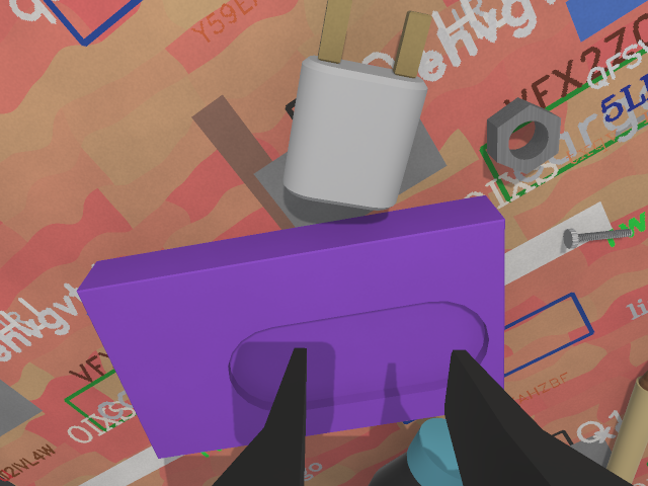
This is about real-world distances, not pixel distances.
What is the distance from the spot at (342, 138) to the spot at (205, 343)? 3.4 in.
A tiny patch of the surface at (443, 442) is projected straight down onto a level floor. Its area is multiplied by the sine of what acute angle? 0 deg.
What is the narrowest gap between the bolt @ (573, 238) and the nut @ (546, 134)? 1.3 in.
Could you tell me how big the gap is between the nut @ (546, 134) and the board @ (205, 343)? 0.5 in.
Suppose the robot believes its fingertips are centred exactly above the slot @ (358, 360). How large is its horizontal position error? 1.8 in.
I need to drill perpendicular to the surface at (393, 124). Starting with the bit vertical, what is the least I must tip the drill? 4 deg.
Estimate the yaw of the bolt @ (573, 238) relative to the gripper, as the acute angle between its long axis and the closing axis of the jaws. 7 deg.
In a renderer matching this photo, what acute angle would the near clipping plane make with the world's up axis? 61 deg.
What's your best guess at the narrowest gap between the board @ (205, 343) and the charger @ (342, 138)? 0.3 in.
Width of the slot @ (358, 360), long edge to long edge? 1.6 in.
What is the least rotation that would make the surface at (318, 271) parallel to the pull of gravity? 90 deg.
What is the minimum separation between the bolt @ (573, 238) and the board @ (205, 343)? 1.1 in.
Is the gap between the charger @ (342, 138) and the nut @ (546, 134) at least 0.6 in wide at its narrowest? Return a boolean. True
